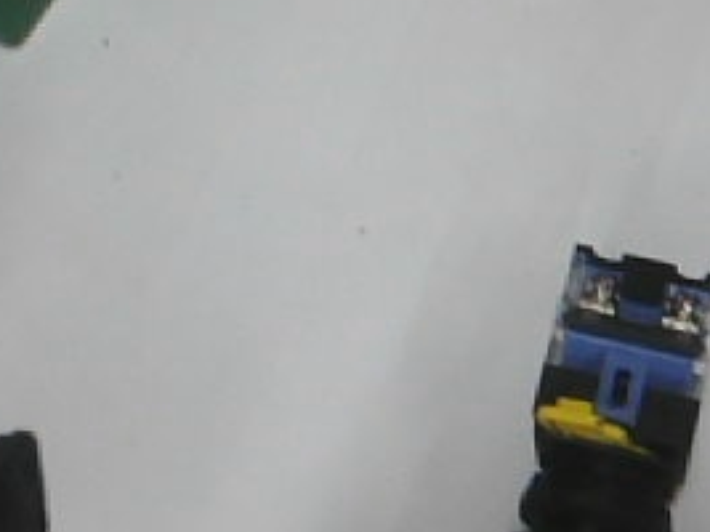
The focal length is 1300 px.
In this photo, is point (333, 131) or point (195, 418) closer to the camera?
point (195, 418)

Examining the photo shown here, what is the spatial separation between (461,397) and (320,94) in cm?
8.0

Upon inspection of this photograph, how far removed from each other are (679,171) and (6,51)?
15.9 centimetres

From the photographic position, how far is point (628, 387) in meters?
0.23

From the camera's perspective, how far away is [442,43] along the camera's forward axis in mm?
300

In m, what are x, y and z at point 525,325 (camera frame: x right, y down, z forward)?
(0.035, 0.013, 0.271)

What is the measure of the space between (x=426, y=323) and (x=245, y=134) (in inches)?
2.47

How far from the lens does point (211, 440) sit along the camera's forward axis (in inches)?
10.72

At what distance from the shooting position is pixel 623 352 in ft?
0.75

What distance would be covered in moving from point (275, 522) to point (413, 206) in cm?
7.3

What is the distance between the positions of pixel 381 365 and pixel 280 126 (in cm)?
6.3

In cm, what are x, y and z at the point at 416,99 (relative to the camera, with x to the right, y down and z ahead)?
(1.4, -3.8, 29.6)

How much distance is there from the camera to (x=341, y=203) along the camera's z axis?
289 mm

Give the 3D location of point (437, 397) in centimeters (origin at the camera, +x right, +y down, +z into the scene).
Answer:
(1.7, 2.7, 26.8)

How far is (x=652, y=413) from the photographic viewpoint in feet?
0.74

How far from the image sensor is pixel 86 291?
290mm

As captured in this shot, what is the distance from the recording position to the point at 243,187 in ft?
0.96

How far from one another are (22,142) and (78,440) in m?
0.07

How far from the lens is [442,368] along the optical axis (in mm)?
270
